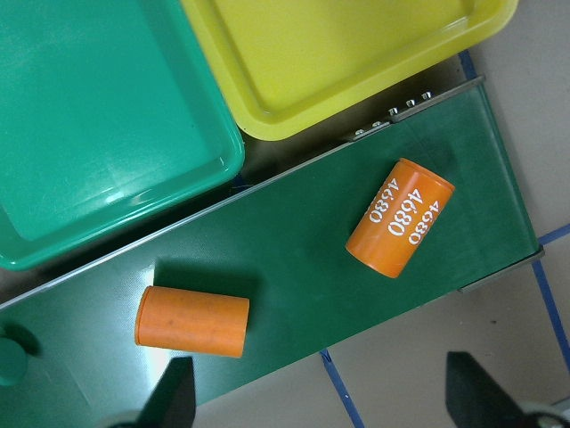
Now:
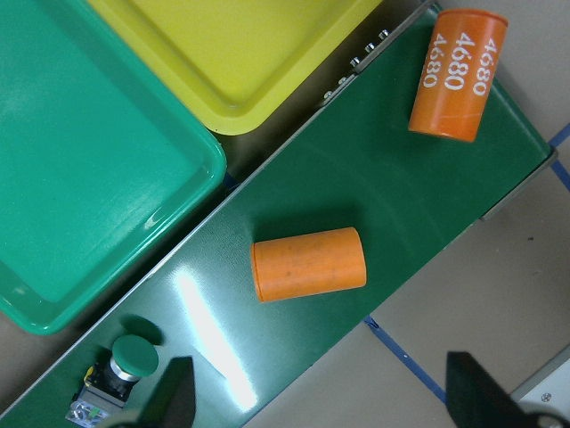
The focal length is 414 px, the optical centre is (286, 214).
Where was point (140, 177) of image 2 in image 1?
[155, 148]
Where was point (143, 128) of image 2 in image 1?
[174, 104]
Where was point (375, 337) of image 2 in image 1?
[324, 369]
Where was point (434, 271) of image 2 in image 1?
[398, 324]
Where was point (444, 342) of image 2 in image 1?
[386, 394]
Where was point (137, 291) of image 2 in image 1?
[119, 255]
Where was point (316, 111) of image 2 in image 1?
[344, 143]
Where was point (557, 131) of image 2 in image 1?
[548, 231]
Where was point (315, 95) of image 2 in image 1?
[343, 129]
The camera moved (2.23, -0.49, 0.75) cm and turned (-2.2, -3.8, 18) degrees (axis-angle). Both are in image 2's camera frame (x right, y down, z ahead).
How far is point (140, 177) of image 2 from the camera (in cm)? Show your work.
Match in image 1: (155, 148)
Lens distortion: small
Without the rotation = (155, 148) rotated by (2.2, 3.8, -18) degrees = (168, 172)
Parallax in x = 168 - 140 = 28 px
Pixels from centre = 168 - 286 = -118 px
Depth = (focal length * move right - pixels from centre * move ahead) / parallax = (414 * 2.23 - (-118) * 0.75) / 28 = (923.22 - (-88.5)) / 28 = 1011.72 / 28 = 36.1 cm
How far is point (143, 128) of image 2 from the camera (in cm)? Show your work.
Match in image 1: (174, 104)
Lens distortion: small
Without the rotation = (174, 104) rotated by (2.2, 3.8, -18) degrees = (171, 125)
Parallax in x = 171 - 143 = 28 px
Pixels from centre = 171 - 286 = -115 px
Depth = (focal length * move right - pixels from centre * move ahead) / parallax = (414 * 2.23 - (-115) * 0.75) / 28 = (923.22 - (-86.25)) / 28 = 1009.47 / 28 = 36.1 cm
